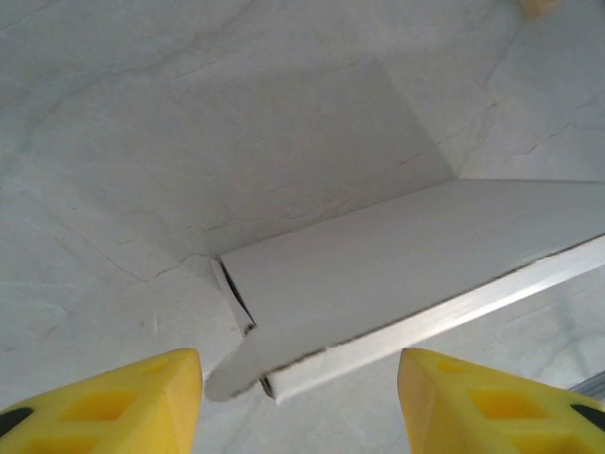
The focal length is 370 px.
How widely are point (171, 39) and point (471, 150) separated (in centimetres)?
23.4

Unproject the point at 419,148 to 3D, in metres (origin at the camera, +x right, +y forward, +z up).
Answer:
(0.093, 0.283, 0.060)

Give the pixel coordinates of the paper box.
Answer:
[397,265]

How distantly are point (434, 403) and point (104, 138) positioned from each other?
0.23m

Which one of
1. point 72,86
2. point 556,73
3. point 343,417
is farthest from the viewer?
point 556,73

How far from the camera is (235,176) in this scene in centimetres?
24.6

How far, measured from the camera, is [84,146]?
0.22 m

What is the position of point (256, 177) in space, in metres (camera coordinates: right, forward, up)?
(-0.027, 0.250, 0.034)

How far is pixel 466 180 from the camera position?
28.5 cm

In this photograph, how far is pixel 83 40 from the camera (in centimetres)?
21.3

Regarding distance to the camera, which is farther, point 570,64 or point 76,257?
point 570,64

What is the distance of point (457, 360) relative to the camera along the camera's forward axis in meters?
0.08

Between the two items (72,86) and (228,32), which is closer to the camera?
(72,86)

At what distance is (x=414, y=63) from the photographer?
27.5 cm

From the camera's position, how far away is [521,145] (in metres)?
0.31

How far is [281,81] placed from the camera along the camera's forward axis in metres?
0.25

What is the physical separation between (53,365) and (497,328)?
33.9cm

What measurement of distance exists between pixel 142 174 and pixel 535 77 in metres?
0.32
